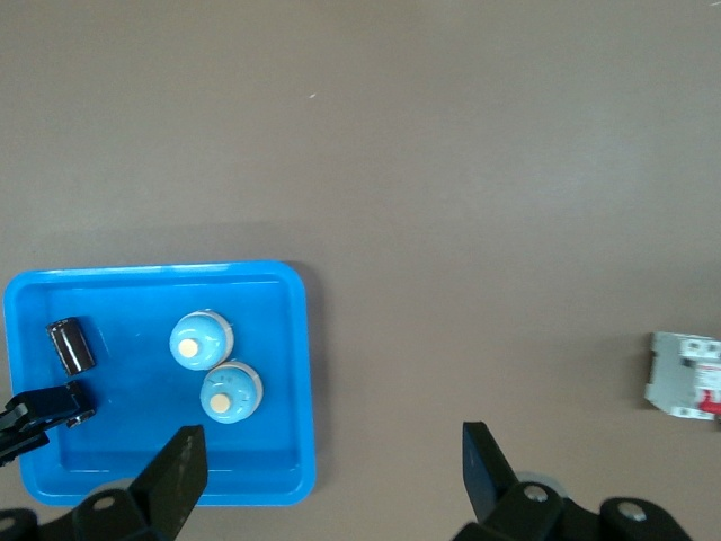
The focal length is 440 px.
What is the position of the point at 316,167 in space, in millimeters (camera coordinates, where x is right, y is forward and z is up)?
(-50, 462, 111)

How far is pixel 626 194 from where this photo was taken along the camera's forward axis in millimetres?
442

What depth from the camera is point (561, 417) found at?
463 millimetres

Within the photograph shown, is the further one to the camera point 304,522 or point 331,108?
point 304,522

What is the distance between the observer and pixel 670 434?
0.46 metres

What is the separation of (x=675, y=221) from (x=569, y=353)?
0.17 meters

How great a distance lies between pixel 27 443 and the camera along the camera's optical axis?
0.43 metres

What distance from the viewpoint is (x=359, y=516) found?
1.601 feet

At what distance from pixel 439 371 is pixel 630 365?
19.8 centimetres

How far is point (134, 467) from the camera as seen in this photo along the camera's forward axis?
0.50 meters

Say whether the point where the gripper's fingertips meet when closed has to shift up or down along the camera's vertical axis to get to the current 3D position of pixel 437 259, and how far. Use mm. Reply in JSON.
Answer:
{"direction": "up", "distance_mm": 73}

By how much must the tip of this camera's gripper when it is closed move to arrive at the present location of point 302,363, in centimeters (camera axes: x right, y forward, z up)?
(-5.2, 28.3, -3.4)

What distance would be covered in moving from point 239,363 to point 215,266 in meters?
0.11

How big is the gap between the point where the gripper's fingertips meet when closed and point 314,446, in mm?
351

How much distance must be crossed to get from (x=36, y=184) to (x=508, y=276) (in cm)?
53.3

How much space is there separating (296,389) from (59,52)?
1.479ft

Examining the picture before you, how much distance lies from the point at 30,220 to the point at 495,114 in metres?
0.53

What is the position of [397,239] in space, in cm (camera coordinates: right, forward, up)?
(3.6, 46.2, 3.5)

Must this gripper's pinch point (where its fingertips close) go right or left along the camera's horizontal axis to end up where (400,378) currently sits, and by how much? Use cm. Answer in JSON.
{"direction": "right", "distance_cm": 5.1}

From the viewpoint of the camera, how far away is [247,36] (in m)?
0.46

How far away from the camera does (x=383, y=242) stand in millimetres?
463

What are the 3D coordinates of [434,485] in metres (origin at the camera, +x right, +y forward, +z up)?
(0.078, 0.479, -0.235)

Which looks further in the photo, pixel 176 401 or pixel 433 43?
pixel 176 401

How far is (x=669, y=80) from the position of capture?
431mm

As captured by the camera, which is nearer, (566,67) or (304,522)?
(566,67)
